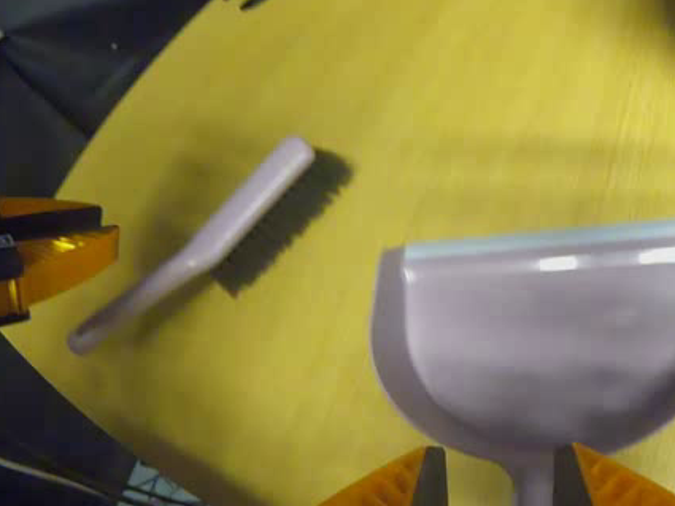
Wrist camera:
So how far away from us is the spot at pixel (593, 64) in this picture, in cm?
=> 30 cm
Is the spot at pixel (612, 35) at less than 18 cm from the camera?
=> no
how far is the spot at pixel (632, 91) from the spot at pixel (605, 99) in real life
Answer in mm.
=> 21 mm
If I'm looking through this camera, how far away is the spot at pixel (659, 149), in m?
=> 0.25 m
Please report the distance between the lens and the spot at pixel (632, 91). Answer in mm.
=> 281 mm
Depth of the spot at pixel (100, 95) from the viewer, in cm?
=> 71 cm
